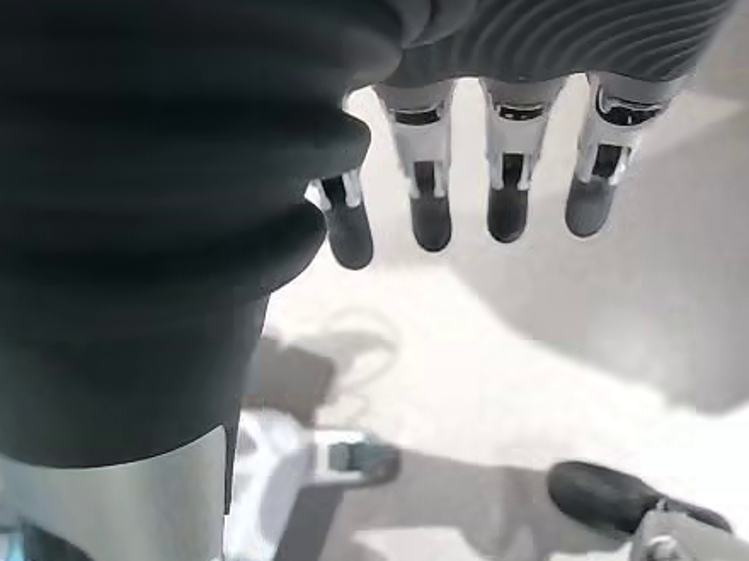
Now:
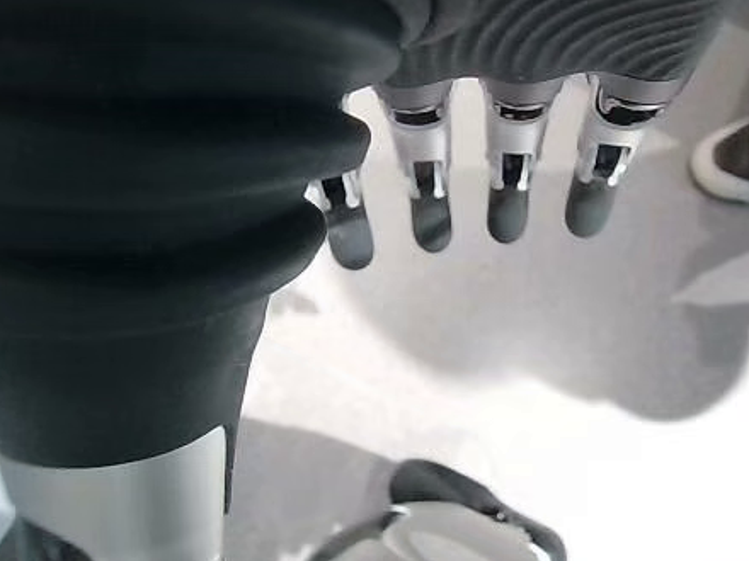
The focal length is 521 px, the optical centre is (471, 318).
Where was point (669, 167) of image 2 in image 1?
[739, 128]
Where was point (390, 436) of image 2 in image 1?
[534, 446]
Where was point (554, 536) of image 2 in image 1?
[713, 511]
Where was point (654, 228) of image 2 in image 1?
[741, 193]
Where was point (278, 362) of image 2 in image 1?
[421, 401]
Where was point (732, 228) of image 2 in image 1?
out of view
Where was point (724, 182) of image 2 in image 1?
out of view
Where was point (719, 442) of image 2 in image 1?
out of view
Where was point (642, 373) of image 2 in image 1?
out of view
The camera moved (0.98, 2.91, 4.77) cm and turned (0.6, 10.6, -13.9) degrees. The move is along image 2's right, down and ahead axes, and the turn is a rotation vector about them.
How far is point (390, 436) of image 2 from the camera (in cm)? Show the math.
In image 1: (534, 446)
Lens distortion: small
Corrected for the turn = (534, 446) rotated by (-0.6, -10.6, 13.9) degrees = (405, 452)
Shift in y = 452 - 436 = 16 px
Pixels from centre = 452 - 318 = 134 px
Depth = (focal length · move down - pixels from centre · move ahead) / shift = (521 · 2.91 - 134 · 4.77) / 16 = (1516.11 - 639.18) / 16 = 876.93 / 16 = 54.8 cm
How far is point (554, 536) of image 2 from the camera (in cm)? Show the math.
In image 1: (713, 511)
Lens distortion: small
Corrected for the turn = (713, 511) rotated by (-0.6, -10.6, 13.9) degrees = (556, 545)
Shift in y = 545 - 536 = 9 px, too small to triangulate
Depth by eye ≈ 52.3 cm
